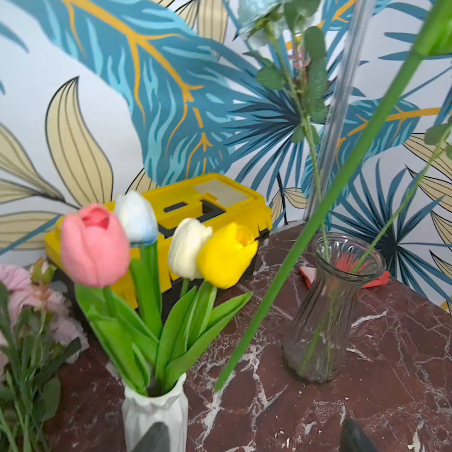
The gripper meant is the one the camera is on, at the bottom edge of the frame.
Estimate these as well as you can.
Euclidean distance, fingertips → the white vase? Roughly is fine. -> I'd put it at 20 cm.
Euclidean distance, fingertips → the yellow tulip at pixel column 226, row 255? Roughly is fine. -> I'd put it at 13 cm.
